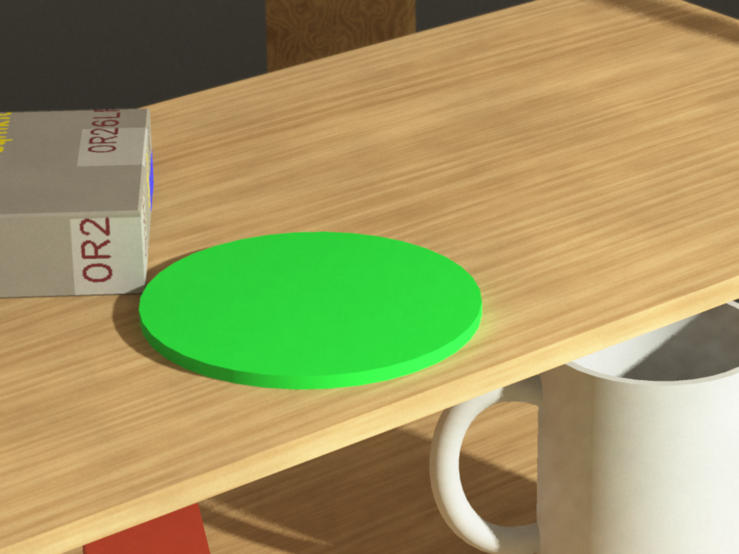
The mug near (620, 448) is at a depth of 837 mm.
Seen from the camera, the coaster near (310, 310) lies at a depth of 731 mm.
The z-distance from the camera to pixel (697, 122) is 871 mm.
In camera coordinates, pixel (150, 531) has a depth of 863 mm.
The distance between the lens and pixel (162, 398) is 691 mm.
